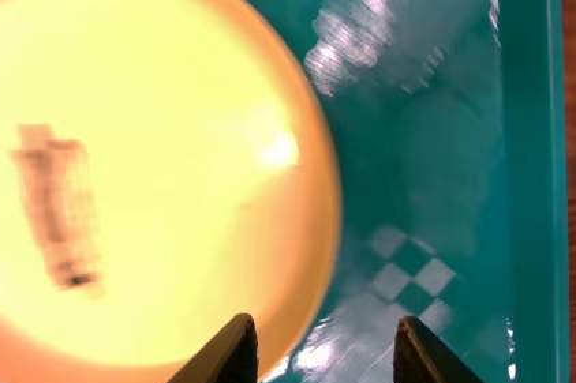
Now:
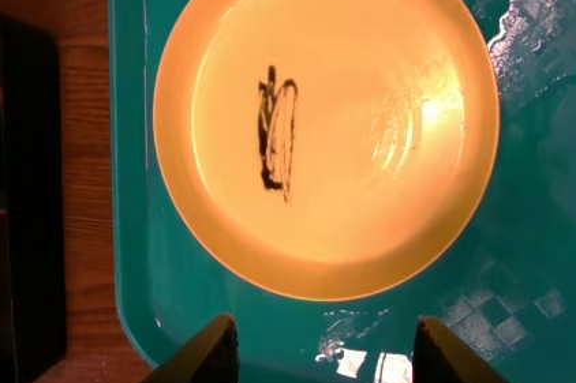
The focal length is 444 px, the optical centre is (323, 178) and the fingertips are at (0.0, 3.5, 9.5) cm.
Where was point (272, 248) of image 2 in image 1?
[95, 358]
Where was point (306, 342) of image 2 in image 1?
out of view
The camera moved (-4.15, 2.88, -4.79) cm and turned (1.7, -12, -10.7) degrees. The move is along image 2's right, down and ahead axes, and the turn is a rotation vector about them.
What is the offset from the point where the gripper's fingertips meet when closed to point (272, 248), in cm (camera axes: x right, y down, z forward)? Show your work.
In image 1: (95, 358)
Lens distortion: small
Corrected for the turn = (95, 358) rotated by (-1.7, 12, 10.7) degrees = (173, 323)
Disparity in x = 173 - 272 = -99 px
Pixels from centre = 173 - 323 = -150 px
Depth = (focal length * move right - pixels from centre * move ahead) / disparity = (444 * (-4.15) - (-150) * (-4.79)) / (-99) = (-1842.6 - 718.5) / (-99) = -2561.1 / (-99) = 25.9 cm
Right of the camera = (x - centre x) * depth / focal length = (272 - 323) * 25.9 / 444 = -3.0 cm
Down from the camera = (y - centre y) * depth / focal length = (248 - 178) * 25.9 / 444 = 4.1 cm
Offset = (right, down, depth) - fingertips = (-3.0, 4.1, 25.9) - (0.0, 3.5, 9.5) = (-3.0, 0.6, 16.4) cm
Between the fingers? no
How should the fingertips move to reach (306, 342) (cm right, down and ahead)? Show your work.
In image 1: out of view, so can't triangulate
Estimated depth ≈ 26.4 cm
Right of the camera = (x - centre x) * depth / focal length = (306 - 323) * 26.4 / 444 = -1.0 cm
Down from the camera = (y - centre y) * depth / focal length = (342 - 178) * 26.4 / 444 = 9.8 cm
Offset = (right, down, depth) - fingertips = (-1.0, 9.8, 26.4) - (0.0, 3.5, 9.5) = (-1.0, 6.3, 16.9) cm
Between the fingers? no
